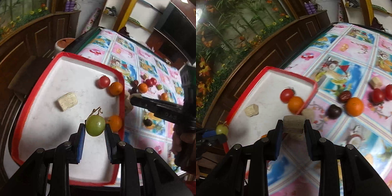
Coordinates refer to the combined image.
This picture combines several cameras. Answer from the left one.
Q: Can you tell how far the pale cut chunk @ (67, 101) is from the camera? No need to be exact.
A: 17 cm
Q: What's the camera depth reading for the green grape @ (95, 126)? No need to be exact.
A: 10 cm
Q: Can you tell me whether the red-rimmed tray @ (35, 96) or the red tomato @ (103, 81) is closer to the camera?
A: The red-rimmed tray
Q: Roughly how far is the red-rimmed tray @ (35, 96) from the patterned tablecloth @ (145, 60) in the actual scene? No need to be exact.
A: 53 cm
